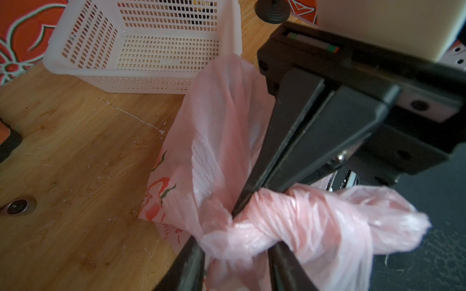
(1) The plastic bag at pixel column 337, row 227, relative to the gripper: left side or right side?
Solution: Right.
